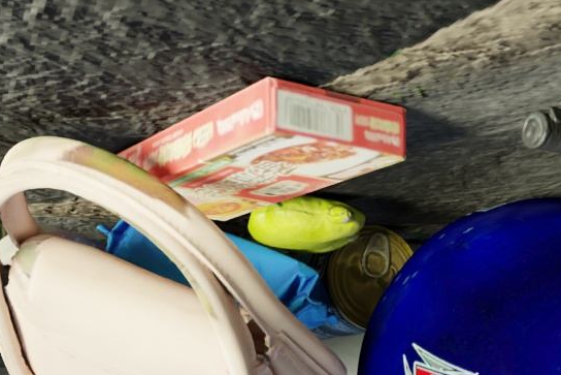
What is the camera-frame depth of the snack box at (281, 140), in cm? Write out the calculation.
Edge pixels: (163, 182), (397, 105)
Actual size across the line of sight ≈ 11.8 cm
Size in pixels = √((397 - 163)² + (182 - 105)²) = 246 px
Focal length ≈ 950 px
Depth = focal length × actual size / size in pixels = 950 × 11.8 / 246 = 45.6 cm
